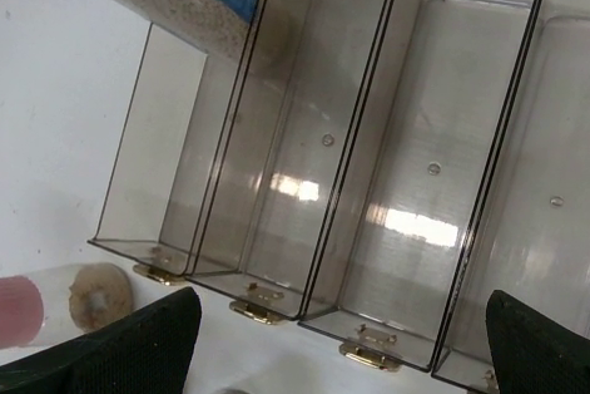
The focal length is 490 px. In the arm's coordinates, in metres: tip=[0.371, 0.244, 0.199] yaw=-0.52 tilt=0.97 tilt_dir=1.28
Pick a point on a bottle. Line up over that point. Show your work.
Bottle: pixel (46, 308)
Going straight down, the gripper lands at: (441, 282)
Gap right in the picture ≈ -0.251 m
Gap up in the picture ≈ -0.019 m
Picture right, in the arm's axes = (cos(yaw), sin(yaw)) = (cos(-0.52), sin(-0.52)) = (0.868, -0.497)
Picture up, in the arm's axes = (-sin(yaw), cos(yaw)) = (0.497, 0.868)
Move = gap right × picture right + gap up × picture up = -0.251 × (0.868, -0.497) + (-0.019) × (0.497, 0.868) = (-0.227, 0.108) m
Goal = tip + move = (0.371, 0.244) + (-0.227, 0.108) = (0.144, 0.352) m
Distance to move = √((-0.227)² + 0.108²) = 0.251 m
Lined up before the move (within 0.02 m)? 0.251 ≥ 0.02, so no
